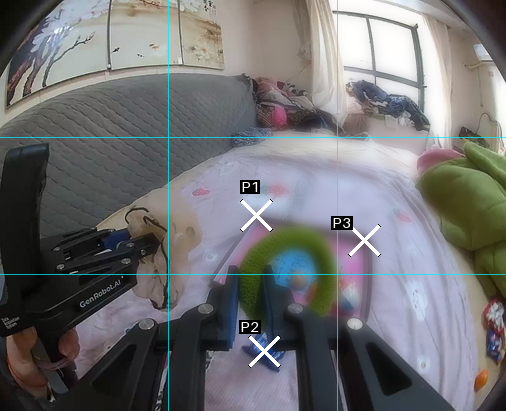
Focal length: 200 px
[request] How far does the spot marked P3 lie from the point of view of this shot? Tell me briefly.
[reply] Around 41.1 centimetres.
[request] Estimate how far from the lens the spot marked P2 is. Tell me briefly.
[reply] It's about 23.5 centimetres away.
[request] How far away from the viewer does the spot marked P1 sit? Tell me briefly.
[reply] Close to 51.6 centimetres.
